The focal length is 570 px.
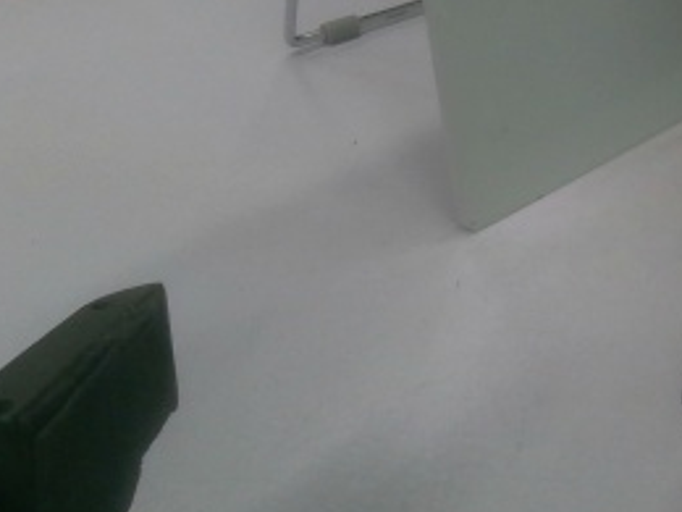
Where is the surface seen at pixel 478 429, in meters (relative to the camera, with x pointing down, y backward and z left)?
(0.044, -0.141, -0.035)

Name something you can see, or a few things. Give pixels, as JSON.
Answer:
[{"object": "wire stand", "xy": [334, 24]}]

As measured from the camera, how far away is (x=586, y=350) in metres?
0.156

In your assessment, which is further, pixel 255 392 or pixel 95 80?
pixel 95 80

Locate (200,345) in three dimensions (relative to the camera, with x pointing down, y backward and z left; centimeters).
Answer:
(2.5, -16.3, 3.9)

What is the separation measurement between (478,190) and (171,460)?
120 millimetres

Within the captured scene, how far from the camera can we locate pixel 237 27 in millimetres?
305

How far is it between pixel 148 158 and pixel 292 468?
0.141 m

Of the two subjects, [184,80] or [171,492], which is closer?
[171,492]

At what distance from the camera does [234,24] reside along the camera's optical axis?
0.307 metres

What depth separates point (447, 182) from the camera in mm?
209

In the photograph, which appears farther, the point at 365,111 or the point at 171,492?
the point at 365,111

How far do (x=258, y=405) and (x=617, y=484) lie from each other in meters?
0.090

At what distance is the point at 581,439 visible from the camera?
138 mm

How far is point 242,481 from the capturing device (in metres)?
0.134

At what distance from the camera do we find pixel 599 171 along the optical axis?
210mm

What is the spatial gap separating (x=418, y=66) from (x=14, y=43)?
0.205m

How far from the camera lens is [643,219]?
0.192 m
